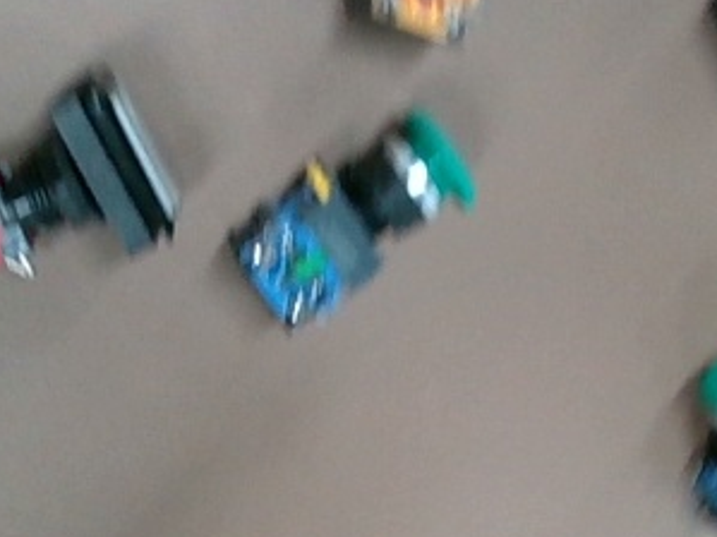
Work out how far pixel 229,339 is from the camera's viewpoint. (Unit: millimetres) 328
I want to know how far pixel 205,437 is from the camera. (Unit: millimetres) 338
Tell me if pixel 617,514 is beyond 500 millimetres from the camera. No.
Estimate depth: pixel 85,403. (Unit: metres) 0.320
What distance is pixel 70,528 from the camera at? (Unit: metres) 0.334
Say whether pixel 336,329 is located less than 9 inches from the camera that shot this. No.
